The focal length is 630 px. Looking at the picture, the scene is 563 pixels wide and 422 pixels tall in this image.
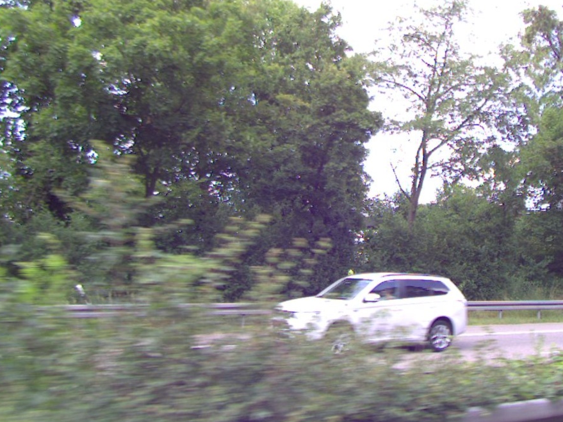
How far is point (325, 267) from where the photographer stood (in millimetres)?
22302

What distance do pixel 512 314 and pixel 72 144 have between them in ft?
50.8

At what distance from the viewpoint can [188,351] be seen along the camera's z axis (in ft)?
9.05

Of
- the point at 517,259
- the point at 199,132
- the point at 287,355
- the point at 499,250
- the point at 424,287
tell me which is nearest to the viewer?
the point at 287,355

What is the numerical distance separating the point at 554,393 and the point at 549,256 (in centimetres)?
3124

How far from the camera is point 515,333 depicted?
52.4ft

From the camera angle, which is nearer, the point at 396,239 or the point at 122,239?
the point at 122,239

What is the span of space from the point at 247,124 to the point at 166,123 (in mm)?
2796

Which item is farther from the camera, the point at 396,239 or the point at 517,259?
the point at 517,259

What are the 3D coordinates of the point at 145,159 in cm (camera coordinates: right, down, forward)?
(-394, -141, 1882)

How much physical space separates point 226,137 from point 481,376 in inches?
622

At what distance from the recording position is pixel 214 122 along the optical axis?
55.6ft

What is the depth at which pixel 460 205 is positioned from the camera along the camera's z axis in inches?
1314

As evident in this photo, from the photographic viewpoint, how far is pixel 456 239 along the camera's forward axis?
2561 cm

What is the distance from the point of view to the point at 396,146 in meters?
25.4

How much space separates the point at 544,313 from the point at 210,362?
73.1 feet

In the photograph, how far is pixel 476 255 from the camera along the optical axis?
2579cm

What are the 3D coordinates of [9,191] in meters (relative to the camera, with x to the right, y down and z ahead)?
(-7.85, -0.50, 18.86)

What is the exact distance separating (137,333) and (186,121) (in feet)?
49.3

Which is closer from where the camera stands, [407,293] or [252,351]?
[252,351]

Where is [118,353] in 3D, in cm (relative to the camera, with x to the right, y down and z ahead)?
(-70, 59, 273)

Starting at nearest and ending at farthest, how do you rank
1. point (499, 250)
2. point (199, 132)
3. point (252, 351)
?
point (252, 351) < point (199, 132) < point (499, 250)

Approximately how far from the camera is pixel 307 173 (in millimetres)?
22249
